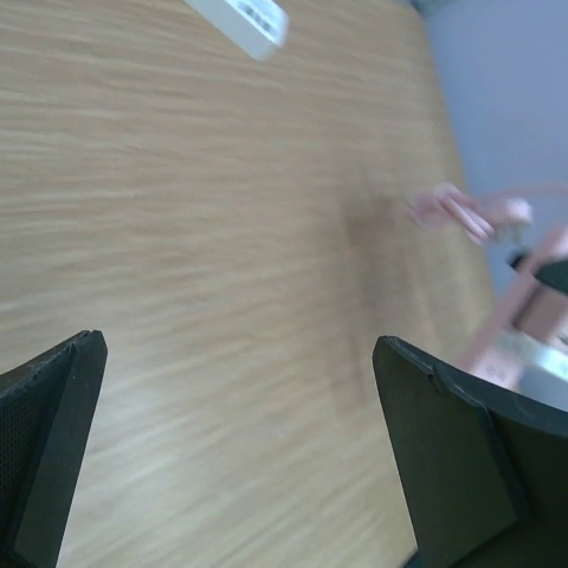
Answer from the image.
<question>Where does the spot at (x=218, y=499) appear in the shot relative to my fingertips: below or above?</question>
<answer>below</answer>
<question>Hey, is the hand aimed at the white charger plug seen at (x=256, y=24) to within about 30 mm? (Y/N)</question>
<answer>N</answer>
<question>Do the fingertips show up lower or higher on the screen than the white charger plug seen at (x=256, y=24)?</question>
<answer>lower</answer>
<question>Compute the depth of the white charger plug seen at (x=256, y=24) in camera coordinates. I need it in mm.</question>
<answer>444 mm</answer>
